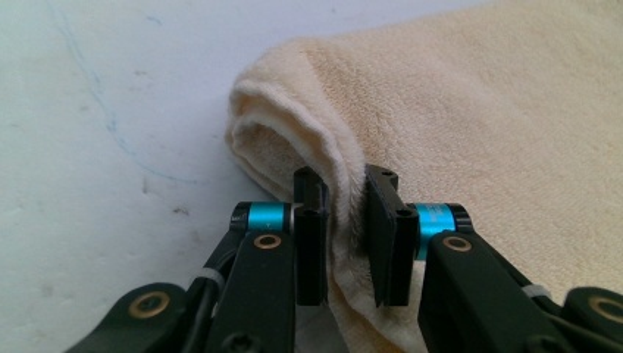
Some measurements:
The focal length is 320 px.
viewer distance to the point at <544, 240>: 112 mm.
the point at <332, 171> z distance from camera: 86 mm.
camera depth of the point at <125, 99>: 124 mm.
